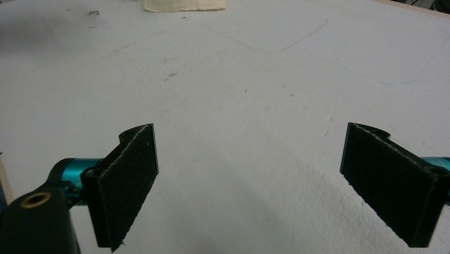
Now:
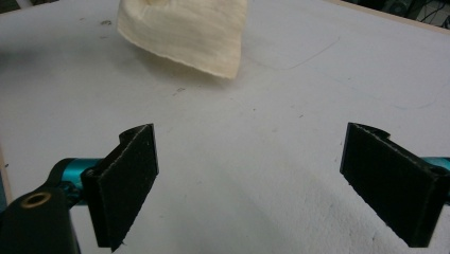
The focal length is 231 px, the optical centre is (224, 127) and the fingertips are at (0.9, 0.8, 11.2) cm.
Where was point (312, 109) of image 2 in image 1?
[302, 88]
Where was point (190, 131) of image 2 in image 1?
[183, 113]
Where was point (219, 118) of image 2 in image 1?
[211, 100]
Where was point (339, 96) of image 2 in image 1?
[328, 76]
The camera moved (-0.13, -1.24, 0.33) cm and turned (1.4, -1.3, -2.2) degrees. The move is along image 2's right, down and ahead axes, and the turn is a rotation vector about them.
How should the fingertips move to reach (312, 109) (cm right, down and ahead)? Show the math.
Match in image 1: (302, 88)
Lens distortion: small
Without the rotation = (302, 88) rotated by (-1.4, 1.3, 2.2) degrees = (309, 97)
Shift in y = 97 - 109 = -12 px
Pixels from centre = 97 - 127 = -30 px
Depth = (focal length * move down - pixels from centre * move ahead) / shift = (231 * (-1.24) - (-30) * 0.33) / (-12) = (-286.44 - (-9.9)) / (-12) = -276.54 / (-12) = 23.0 cm
Right of the camera = (x - centre x) * depth / focal length = (312 - 224) * 23.0 / 231 = 8.8 cm
Down from the camera = (y - centre y) * depth / focal length = (109 - 127) * 23.0 / 231 = -1.8 cm
Offset = (right, down, depth) - fingertips = (8.8, -1.8, 23.0) - (0.9, 0.8, 11.2) = (7.9, -2.6, 11.8) cm
Would the fingertips close on that exact spot? no
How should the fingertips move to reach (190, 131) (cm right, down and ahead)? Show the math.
Match in image 1: (183, 113)
Lens distortion: small
Without the rotation = (183, 113) rotated by (-1.4, 1.3, 2.2) degrees = (189, 117)
Shift in y = 117 - 131 = -14 px
Pixels from centre = 117 - 127 = -10 px
Depth = (focal length * move down - pixels from centre * move ahead) / shift = (231 * (-1.24) - (-10) * 0.33) / (-14) = (-286.44 - (-3.3)) / (-14) = -283.14 / (-14) = 20.2 cm
Right of the camera = (x - centre x) * depth / focal length = (190 - 224) * 20.2 / 231 = -3.0 cm
Down from the camera = (y - centre y) * depth / focal length = (131 - 127) * 20.2 / 231 = 0.3 cm
Offset = (right, down, depth) - fingertips = (-3.0, 0.3, 20.2) - (0.9, 0.8, 11.2) = (-3.9, -0.5, 9.0) cm
Would the fingertips close on that exact spot? no
